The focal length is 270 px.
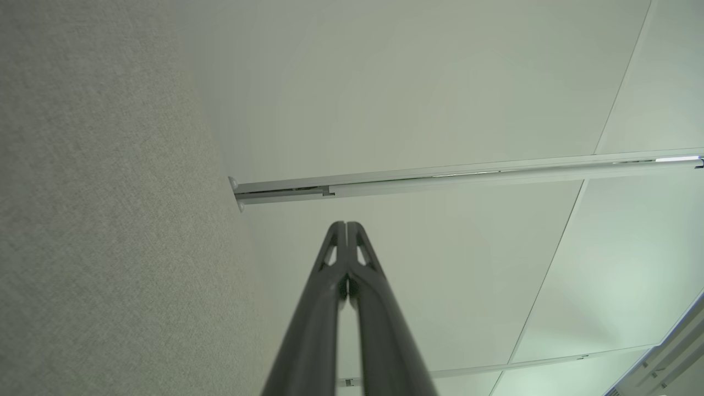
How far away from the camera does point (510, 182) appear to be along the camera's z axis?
776 mm

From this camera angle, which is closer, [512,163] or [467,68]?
[467,68]

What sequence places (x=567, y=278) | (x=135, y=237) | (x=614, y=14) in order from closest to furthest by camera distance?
(x=135, y=237), (x=614, y=14), (x=567, y=278)

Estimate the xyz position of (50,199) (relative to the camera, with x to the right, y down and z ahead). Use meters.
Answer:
(-0.159, -0.006, 0.137)

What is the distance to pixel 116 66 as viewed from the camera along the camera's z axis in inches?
7.69

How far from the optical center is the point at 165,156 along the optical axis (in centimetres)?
24.2

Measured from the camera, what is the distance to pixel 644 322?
1151 millimetres

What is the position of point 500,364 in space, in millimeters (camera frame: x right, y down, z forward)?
(742, 755, 1295)

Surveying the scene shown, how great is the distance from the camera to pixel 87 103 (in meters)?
0.17

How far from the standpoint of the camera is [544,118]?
705mm

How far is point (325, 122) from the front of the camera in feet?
2.24

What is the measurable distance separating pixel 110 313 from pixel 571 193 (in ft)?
3.49

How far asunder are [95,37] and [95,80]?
3.3cm

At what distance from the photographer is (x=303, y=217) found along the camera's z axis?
82.1cm

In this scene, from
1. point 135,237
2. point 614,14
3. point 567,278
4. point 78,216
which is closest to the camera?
point 78,216

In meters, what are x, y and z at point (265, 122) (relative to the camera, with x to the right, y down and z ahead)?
(-0.207, -0.219, 0.672)

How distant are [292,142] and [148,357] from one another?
1.920 feet

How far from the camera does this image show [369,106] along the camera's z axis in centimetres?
66.9

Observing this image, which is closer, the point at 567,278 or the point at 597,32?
the point at 597,32

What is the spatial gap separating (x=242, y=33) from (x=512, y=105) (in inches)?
26.41

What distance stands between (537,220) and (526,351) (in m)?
0.76

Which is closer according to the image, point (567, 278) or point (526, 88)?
point (526, 88)

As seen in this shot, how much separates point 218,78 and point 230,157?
0.620 feet
